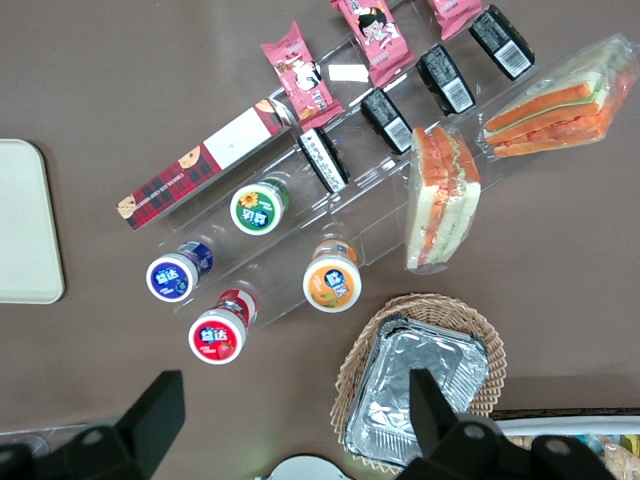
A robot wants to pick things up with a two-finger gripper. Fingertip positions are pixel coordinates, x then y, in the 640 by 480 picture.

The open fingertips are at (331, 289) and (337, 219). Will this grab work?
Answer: No

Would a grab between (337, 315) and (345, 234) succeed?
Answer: Yes

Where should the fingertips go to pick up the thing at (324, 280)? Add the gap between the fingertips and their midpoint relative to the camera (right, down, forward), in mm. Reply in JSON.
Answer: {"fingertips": [[296, 270], [369, 280]], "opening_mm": 75, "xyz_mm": [9, 35, 392]}

